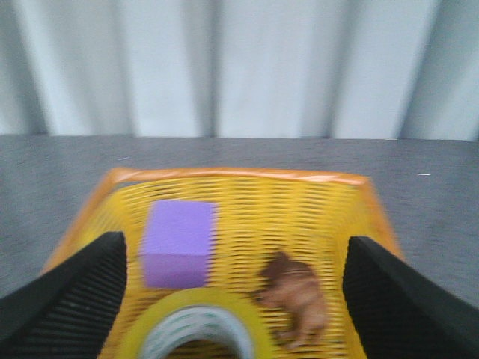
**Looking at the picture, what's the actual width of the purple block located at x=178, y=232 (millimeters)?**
59 mm

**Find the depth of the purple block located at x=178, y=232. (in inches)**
13.2 in

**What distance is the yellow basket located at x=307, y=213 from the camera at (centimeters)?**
41.5 cm

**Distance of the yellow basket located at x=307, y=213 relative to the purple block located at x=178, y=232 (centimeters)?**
15.5 cm

